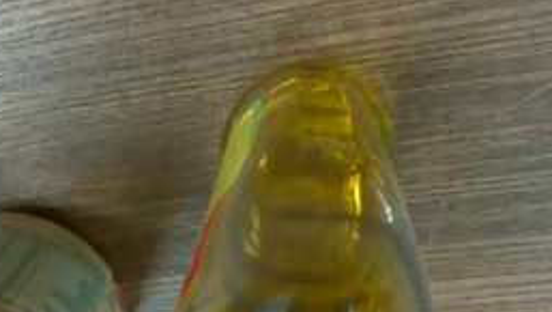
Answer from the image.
How far from the camera would you say the spot at pixel (35, 100) is?
approx. 0.195 metres

Which is the more faraway one, the spot at pixel (155, 274) or the spot at pixel (452, 9)?
the spot at pixel (155, 274)

Less than 0.26 metres between the lens and the spot at pixel (486, 209)?
yes

How far are the spot at pixel (486, 209) and the spot at pixel (106, 50) from each other?
approx. 0.115 metres

how far away is the spot at pixel (35, 100) from the spot at pixel (155, 274)
approx. 0.063 metres

Kindly provide the distance between the spot at pixel (97, 102) and the spot at pixel (452, 9).
approx. 0.098 metres

Is the separation between the spot at pixel (550, 298) and the camera under 0.1 metres?
no

What depth does the camera see the spot at pixel (106, 50) at?
approx. 0.189 metres

